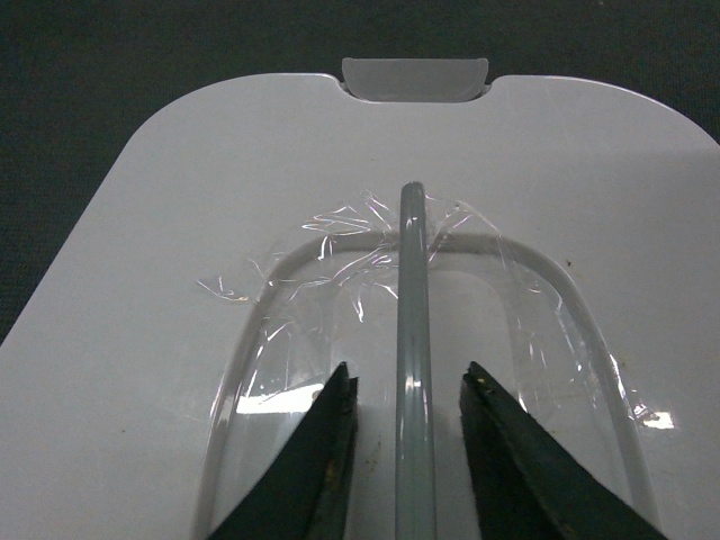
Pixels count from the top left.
What's the depth to point (273, 388), in m? Return JSON.
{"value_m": 0.118}
Which one's further back, point (303, 296) or point (224, 398)? Return JSON.
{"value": "point (303, 296)"}
Find the distance between point (235, 169) and the camera. Use m. Return JSON.
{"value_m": 0.165}
Based on this photo, what's the distance between the handle at (414, 371) and point (536, 107), in m? Return JSON.
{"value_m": 0.130}
If I'm looking through this camera, how far away is the handle at (414, 371), in m? Return JSON.
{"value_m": 0.104}
